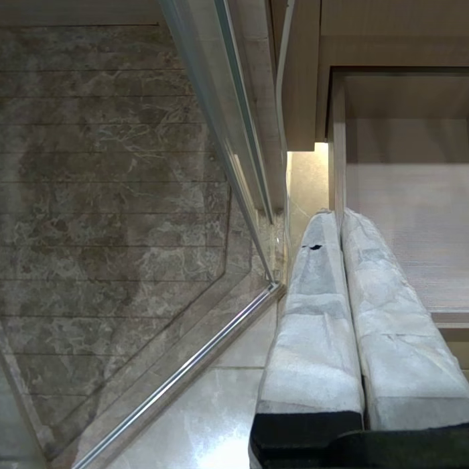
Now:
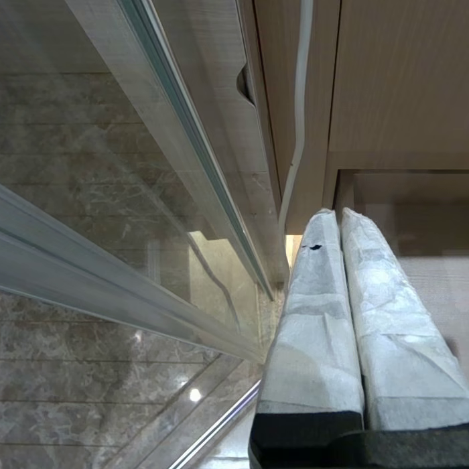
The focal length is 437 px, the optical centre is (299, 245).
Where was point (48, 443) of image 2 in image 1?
[63, 353]
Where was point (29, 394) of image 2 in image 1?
[44, 310]
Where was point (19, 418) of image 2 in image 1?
[35, 331]
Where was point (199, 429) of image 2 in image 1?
[203, 338]
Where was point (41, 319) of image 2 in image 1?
[55, 244]
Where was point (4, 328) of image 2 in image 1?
[21, 252]
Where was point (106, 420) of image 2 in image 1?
[116, 332]
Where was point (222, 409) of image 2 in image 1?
[224, 321]
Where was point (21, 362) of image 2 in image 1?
[37, 282]
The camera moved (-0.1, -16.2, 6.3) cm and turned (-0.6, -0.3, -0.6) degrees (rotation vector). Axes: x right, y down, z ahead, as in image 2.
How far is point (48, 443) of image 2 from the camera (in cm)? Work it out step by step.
In image 1: (63, 353)
Lens distortion: small
Without the rotation = (63, 353) rotated by (0.6, 0.3, 0.6) degrees = (65, 345)
Parallax in y = 345 − 443 = -98 px
Pixels from centre = 345 − 245 = 100 px
Depth = (focal length × move down − pixels from centre × move ahead) ÷ parallax = (437 × (-16.2) − 100 × 6.3) ÷ (-98) = (-7079.4 − 630) ÷ (-98) = -7709.4 ÷ (-98) = 78.7 cm
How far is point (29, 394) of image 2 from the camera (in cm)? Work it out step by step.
In image 1: (44, 310)
Lens distortion: small
Without the rotation = (44, 310) rotated by (0.6, 0.3, 0.6) degrees = (47, 302)
Parallax in y = 302 − 394 = -92 px
Pixels from centre = 302 − 245 = 57 px
Depth = (focal length × move down − pixels from centre × move ahead) ÷ parallax = (437 × (-16.2) − 57 × 6.3) ÷ (-92) = (-7079.4 − 359.1) ÷ (-92) = -7438.5 ÷ (-92) = 80.9 cm
